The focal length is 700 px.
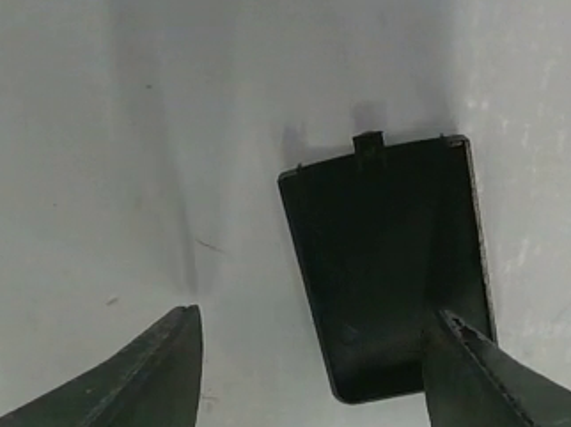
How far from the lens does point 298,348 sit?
160 millimetres

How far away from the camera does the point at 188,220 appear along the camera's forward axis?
150mm

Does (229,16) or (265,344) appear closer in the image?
(229,16)

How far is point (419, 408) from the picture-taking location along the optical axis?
6.46 inches

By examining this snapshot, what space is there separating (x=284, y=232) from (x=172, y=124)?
0.106 feet

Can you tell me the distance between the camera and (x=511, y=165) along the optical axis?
142mm

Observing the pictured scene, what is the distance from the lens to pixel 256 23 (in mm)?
135

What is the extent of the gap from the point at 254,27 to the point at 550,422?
0.293ft

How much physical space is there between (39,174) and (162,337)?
0.049 meters

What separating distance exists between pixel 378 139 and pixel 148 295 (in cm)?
6.2

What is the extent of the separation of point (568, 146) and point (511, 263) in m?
0.028

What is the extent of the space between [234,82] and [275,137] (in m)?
0.014

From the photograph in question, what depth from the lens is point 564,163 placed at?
141 mm

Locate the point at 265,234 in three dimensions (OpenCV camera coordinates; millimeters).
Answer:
(-4, 5, 150)

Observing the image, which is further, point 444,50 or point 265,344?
point 265,344

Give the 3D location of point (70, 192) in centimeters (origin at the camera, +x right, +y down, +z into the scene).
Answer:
(-4.5, -0.4, 14.9)

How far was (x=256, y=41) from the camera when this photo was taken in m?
0.136

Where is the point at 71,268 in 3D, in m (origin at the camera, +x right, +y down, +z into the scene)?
(-0.047, 0.012, 0.155)

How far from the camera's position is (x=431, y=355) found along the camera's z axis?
13.4cm

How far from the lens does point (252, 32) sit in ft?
0.445
